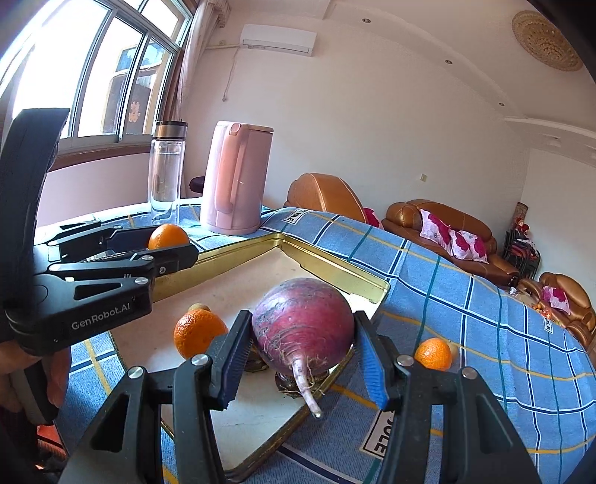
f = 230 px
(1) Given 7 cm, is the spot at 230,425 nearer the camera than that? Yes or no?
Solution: no
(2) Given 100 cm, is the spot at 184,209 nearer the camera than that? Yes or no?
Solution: yes
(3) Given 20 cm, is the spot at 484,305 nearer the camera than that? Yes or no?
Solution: no
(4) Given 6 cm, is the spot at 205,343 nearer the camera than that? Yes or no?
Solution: no
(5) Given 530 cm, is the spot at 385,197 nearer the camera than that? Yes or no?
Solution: yes
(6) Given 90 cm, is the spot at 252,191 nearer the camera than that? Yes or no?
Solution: yes
